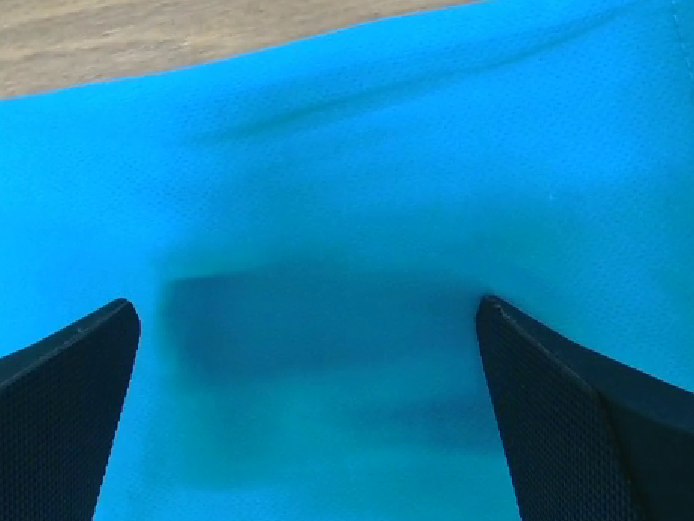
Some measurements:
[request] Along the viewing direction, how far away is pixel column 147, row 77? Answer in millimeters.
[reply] 152 mm
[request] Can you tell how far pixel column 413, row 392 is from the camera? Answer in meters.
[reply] 0.159 m
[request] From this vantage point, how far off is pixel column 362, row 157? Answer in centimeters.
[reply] 15.1 cm
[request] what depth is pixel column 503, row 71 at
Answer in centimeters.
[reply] 14.4 cm
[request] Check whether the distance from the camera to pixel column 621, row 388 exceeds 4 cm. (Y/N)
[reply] Y
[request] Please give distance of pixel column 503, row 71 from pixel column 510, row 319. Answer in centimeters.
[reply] 6.2 cm
